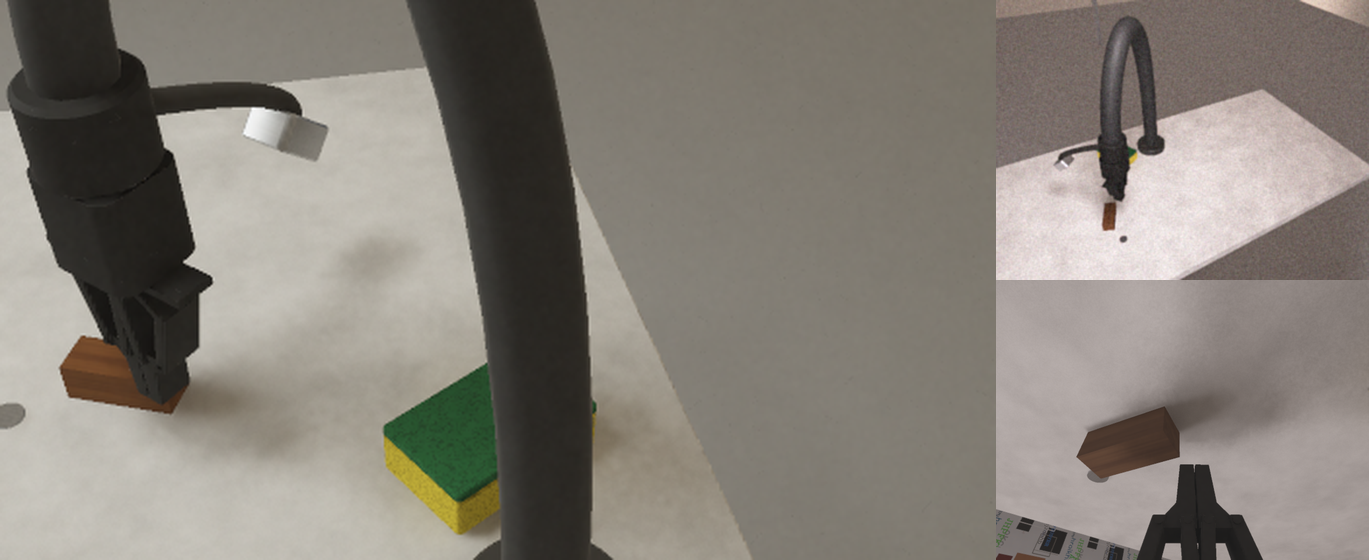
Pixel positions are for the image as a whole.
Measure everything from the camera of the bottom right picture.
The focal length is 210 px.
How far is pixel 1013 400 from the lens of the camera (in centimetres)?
14.4

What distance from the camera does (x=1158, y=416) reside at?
144mm

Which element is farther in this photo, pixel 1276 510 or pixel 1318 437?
pixel 1276 510

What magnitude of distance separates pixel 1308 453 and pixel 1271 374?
0.319ft

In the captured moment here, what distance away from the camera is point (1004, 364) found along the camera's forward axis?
5.02 inches

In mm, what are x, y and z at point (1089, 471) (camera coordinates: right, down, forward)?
(-87, 48, 195)

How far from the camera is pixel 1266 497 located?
0.236m

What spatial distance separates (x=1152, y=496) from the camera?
0.750ft

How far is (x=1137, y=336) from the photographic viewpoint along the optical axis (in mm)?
118

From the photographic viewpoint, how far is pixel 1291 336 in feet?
0.395

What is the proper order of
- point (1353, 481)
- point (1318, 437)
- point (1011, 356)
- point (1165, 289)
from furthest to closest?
point (1353, 481) > point (1318, 437) > point (1011, 356) > point (1165, 289)

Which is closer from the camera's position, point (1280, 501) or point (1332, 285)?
point (1332, 285)

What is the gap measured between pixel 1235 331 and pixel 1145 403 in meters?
0.075

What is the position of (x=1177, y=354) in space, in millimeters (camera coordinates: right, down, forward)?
(-3, -40, 125)

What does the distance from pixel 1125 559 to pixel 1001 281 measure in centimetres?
70.0

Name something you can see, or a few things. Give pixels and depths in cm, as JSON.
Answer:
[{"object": "block", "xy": [1131, 444], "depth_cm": 13.9}, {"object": "coin", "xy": [1095, 477], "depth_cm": 20.1}]

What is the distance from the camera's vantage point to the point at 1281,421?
0.163m

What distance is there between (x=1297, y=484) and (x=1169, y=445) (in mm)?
161
